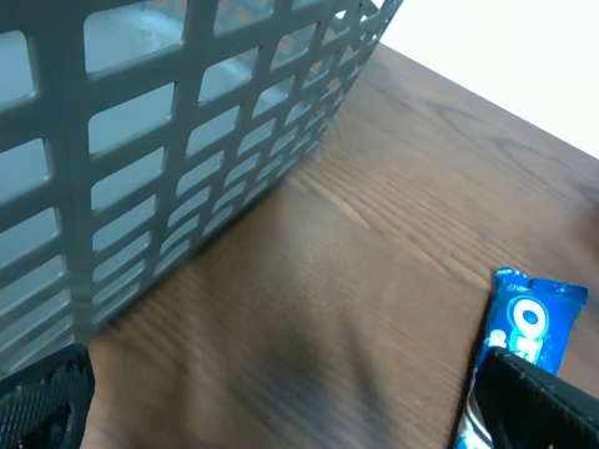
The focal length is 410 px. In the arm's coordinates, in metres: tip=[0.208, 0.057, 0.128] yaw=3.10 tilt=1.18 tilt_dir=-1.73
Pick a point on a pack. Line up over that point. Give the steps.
Pack: pixel (529, 327)
Spot straight below the gripper: below the picture
Error right in the picture ~ 0.208 m
Error up in the picture ~ 0.091 m
Picture right, in the arm's axes = (cos(yaw), sin(yaw)) = (cos(3.10), sin(3.10)) = (-0.999, 0.042)
Picture up, in the arm's axes = (-sin(yaw), cos(yaw)) = (-0.042, -0.999)
Move = error right * picture right + error up * picture up = 0.208 * (-0.999, 0.042) + 0.091 * (-0.042, -0.999) = (-0.212, -0.082) m
New position = tip + move = (0.208, 0.057) + (-0.212, -0.082) = (-0.004, -0.025) m
Length of the move = sqrt((-0.212)**2 + (-0.082)**2) = 0.227 m
Lined up before the move (within 0.02 m)? 0.227 >= 0.02, so no
